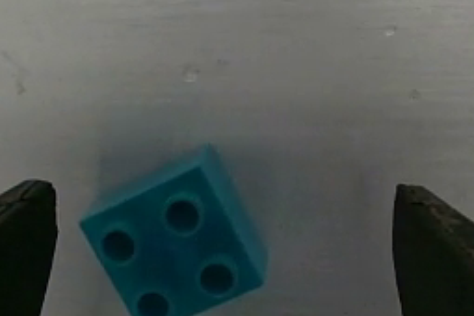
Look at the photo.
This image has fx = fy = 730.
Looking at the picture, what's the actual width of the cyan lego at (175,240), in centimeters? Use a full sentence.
The cyan lego at (175,240) has a width of 3.4 cm.
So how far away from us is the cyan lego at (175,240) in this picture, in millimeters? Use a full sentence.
The cyan lego at (175,240) has a depth from the camera of 159 mm.
